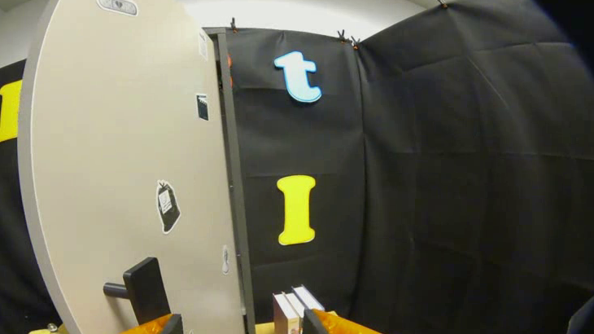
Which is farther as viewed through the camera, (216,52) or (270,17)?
(270,17)

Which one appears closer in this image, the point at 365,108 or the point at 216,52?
the point at 216,52

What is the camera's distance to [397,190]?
3.441ft

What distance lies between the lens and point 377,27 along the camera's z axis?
1.32 m

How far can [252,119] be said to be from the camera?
1.02 m

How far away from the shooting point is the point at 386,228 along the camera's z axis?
1.09 metres

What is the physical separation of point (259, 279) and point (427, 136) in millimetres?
944

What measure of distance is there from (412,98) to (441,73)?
0.602 ft

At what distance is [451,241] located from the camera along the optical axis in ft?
2.62

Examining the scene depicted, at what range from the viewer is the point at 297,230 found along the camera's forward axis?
1091 millimetres

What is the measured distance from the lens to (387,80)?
1.05 metres

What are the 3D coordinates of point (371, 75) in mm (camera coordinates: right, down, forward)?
(360, -487, 1142)

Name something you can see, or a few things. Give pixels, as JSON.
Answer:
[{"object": "dark bar handle", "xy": [150, 306]}]

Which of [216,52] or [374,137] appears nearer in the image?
[216,52]

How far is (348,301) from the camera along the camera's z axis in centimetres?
119.3

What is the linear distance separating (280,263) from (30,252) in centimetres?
102.5

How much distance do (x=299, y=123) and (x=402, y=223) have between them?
62.5 cm

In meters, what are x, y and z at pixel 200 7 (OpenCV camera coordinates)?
(-0.393, -0.909, 1.012)
